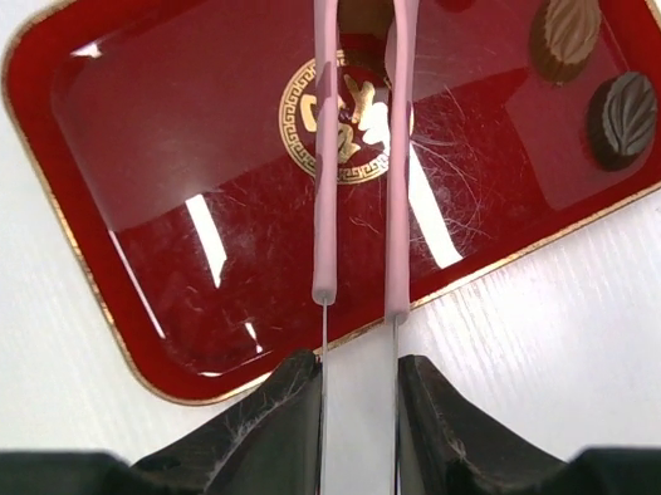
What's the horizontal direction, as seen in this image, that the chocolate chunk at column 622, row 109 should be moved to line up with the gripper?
left
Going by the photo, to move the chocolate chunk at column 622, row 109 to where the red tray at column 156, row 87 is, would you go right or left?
left
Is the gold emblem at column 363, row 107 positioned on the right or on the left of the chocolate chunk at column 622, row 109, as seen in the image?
left
